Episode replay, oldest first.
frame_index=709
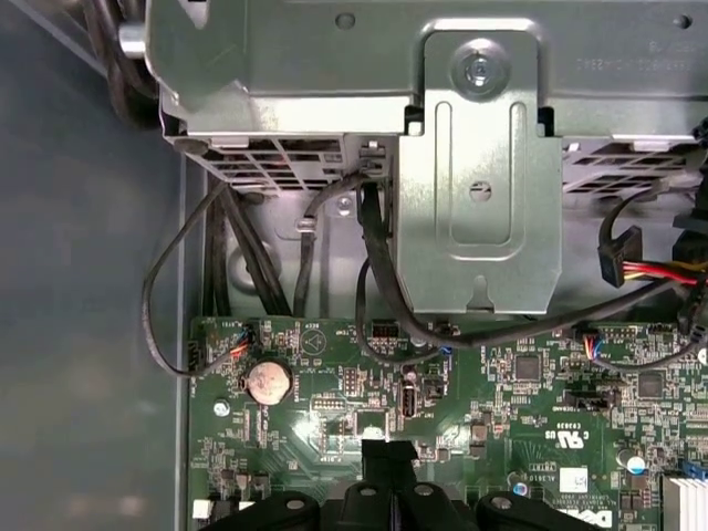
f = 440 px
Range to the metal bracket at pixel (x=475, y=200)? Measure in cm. 12.8
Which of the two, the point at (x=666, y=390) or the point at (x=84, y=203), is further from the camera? point at (x=666, y=390)
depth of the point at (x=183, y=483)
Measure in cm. 20.8
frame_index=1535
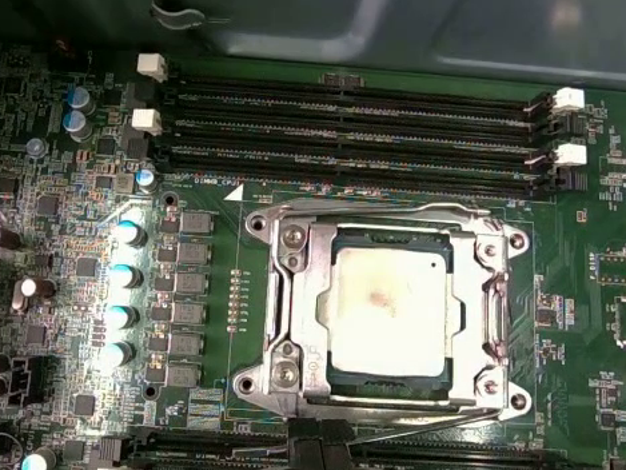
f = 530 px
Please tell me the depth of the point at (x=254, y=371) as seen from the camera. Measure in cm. 18.0
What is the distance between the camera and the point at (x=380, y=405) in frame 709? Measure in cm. 20.9
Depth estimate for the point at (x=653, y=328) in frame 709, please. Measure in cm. 20.6
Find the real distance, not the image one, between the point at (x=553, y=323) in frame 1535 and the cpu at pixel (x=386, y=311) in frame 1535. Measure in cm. 6.3
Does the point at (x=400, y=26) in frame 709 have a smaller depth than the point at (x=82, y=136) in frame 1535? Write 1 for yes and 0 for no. 1
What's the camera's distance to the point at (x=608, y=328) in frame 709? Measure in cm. 20.7
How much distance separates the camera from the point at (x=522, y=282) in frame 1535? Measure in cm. 19.6
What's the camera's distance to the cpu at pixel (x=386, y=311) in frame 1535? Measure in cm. 18.1
